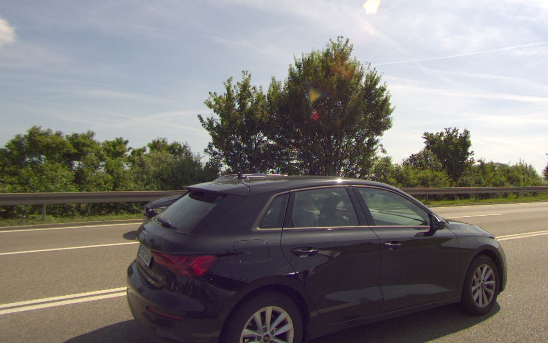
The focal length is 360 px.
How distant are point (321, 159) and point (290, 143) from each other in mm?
2966

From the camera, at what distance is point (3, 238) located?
7.85 m

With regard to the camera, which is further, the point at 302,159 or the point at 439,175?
the point at 439,175

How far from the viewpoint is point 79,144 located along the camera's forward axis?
14.0m

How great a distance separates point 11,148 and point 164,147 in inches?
218

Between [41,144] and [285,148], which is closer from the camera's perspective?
[41,144]

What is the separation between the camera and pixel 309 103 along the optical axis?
20.2 meters

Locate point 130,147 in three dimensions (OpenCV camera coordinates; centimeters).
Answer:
(-642, -103, 1618)

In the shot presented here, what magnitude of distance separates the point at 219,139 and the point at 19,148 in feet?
24.3

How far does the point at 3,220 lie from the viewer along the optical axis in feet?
37.5

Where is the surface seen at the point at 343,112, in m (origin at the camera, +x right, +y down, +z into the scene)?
(3.57, -2.87, 18.23)

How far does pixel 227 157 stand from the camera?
53.0 feet

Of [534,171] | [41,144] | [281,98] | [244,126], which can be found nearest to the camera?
[41,144]

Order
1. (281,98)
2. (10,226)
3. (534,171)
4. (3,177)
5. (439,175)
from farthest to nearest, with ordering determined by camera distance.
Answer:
1. (534,171)
2. (439,175)
3. (281,98)
4. (3,177)
5. (10,226)

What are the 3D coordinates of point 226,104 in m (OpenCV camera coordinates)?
(-2.04, -2.78, 15.47)

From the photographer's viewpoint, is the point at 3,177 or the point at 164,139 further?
the point at 164,139

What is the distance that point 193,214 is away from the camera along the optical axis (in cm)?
339

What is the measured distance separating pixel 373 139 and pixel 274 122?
21.8 ft

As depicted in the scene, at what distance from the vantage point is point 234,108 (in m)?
16.7

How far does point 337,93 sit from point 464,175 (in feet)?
36.7

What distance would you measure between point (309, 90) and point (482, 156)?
578 inches

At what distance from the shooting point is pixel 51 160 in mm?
13137

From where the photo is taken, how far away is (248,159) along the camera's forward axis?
53.9ft
